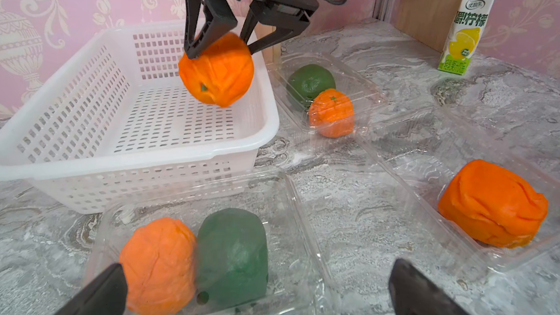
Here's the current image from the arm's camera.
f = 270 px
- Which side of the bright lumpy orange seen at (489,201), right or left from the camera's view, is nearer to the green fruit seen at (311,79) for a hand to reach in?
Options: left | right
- left
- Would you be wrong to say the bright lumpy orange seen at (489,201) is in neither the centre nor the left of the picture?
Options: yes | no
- no
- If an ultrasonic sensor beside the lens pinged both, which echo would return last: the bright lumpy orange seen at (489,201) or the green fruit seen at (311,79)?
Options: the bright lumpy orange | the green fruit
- the green fruit
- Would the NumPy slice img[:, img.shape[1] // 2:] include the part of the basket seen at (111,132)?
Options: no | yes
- no
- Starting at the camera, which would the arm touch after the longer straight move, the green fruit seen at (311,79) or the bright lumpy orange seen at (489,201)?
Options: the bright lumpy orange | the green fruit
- the green fruit
